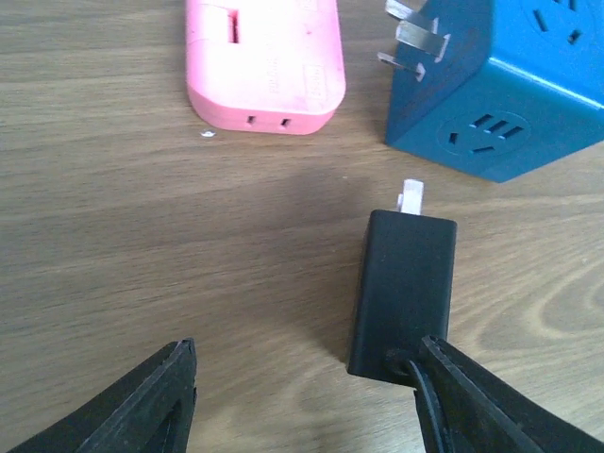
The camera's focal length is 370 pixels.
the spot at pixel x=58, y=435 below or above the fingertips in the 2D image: below
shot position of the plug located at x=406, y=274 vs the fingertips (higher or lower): higher
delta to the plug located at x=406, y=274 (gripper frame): right 31 mm, up 12 mm, forward 24 mm
